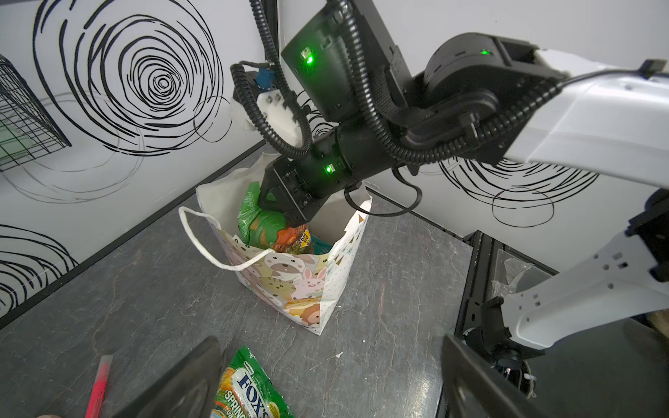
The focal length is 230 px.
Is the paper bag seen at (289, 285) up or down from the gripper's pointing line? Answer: Down.
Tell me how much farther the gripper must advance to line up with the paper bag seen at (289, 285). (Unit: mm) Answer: Roughly 179 millimetres.
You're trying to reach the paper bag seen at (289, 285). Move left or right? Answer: Left.
